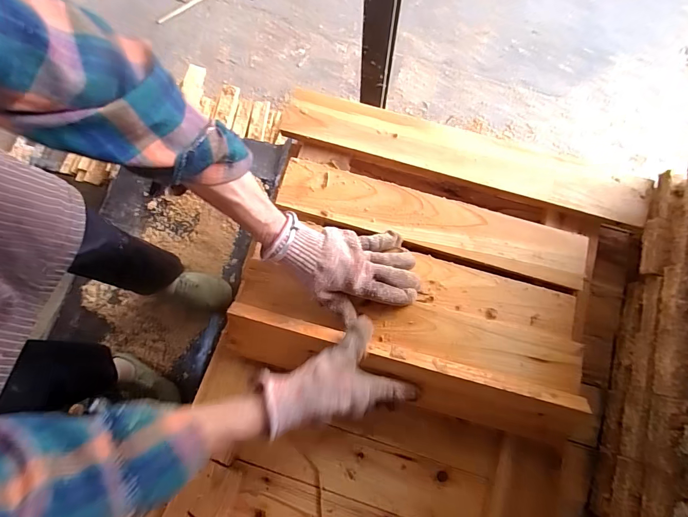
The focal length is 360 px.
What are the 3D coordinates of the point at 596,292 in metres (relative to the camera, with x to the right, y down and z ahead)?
(0.342, 0.046, 0.495)

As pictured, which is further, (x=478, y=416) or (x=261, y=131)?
(x=261, y=131)

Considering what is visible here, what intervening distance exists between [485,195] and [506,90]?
5.877 feet

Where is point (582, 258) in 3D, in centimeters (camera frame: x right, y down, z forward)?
(30.6, 0.0, 46.8)

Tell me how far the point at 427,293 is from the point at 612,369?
266mm

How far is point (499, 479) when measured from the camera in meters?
0.443

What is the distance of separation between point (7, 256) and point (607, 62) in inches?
101.58

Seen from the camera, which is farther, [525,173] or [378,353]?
[525,173]

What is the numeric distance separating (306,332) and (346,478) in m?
0.200

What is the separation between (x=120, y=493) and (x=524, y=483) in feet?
1.410

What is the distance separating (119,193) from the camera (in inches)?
42.11

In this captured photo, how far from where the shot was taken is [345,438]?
46.3 centimetres

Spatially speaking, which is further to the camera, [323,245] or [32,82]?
[323,245]

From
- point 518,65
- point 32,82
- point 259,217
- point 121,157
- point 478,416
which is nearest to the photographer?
point 32,82

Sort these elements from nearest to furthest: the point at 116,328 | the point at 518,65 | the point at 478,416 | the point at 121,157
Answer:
the point at 121,157
the point at 478,416
the point at 116,328
the point at 518,65

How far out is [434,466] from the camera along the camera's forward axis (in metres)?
0.455

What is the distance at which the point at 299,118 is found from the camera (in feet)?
1.698

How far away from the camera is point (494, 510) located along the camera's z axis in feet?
1.441

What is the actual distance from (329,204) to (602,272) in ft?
1.265

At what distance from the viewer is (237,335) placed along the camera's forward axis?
0.437 meters

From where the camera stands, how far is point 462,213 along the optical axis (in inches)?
18.97

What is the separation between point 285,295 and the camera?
446 mm

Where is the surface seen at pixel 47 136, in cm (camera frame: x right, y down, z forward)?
(-20.6, -8.4, 25.3)
